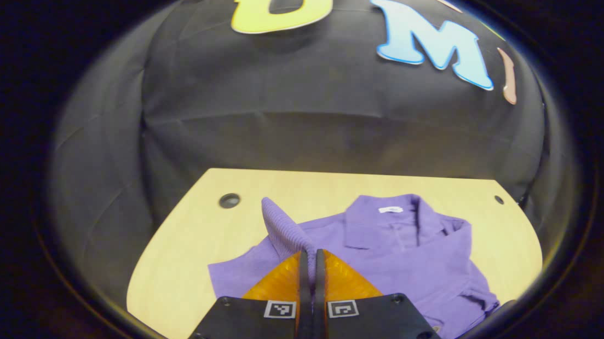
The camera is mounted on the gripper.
Which of these two is further from the camera: the spot at pixel x=246, y=222, the spot at pixel x=222, y=251?
=> The spot at pixel x=246, y=222
I want to know how far the table located at x=191, y=251 is from the camera.
=> About 21.9cm
what's the real distance the table located at x=191, y=251 to the spot at pixel x=265, y=234
=> About 14.2cm
Which one is more in the foreground, the garment located at x=399, y=251 or the spot at pixel x=210, y=77?
=> The garment located at x=399, y=251
Along the viewing direction, how far away is the spot at pixel x=265, y=234?
=> About 27.5cm
Measure the garment located at x=399, y=251 to the spot at pixel x=386, y=62, straight line.
=> About 48.7cm
